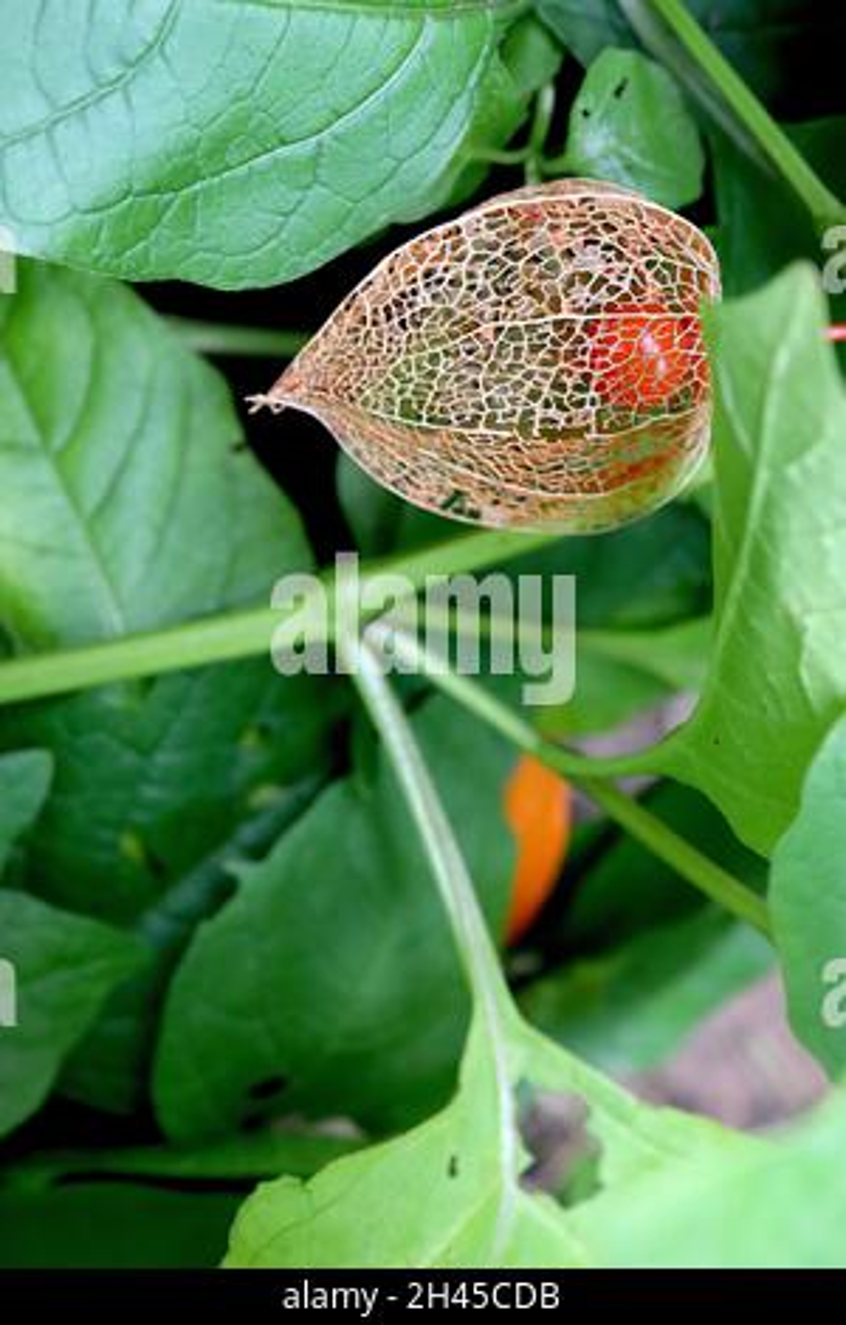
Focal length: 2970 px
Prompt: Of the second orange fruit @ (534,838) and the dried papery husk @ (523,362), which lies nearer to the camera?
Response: dried papery husk

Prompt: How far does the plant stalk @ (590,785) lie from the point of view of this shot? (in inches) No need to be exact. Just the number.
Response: 13

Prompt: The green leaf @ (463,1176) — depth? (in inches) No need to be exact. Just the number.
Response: 12

